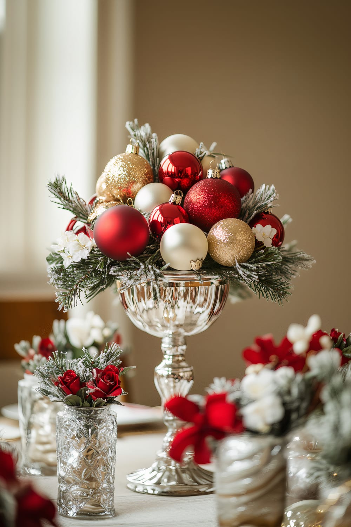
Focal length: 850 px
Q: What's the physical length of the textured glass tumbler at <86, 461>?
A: 4.7 inches.
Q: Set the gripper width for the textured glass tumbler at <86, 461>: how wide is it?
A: 2.5 inches.
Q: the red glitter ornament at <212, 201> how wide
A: 2.6 inches.
